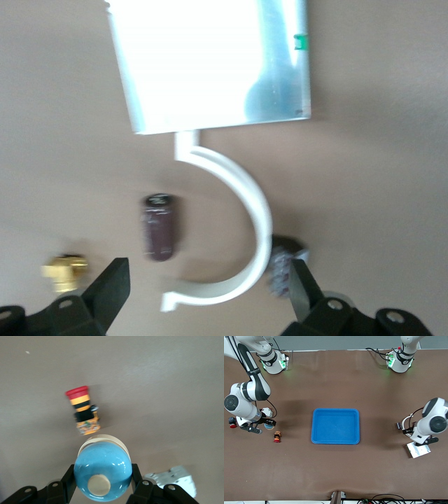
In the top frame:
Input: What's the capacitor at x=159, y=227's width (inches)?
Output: 1.1
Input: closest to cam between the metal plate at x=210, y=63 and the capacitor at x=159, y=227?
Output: metal plate
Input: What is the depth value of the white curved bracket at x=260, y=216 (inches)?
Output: 9.0
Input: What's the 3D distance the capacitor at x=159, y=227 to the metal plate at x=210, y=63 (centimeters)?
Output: 15.4
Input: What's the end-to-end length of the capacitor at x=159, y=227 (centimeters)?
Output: 6.5
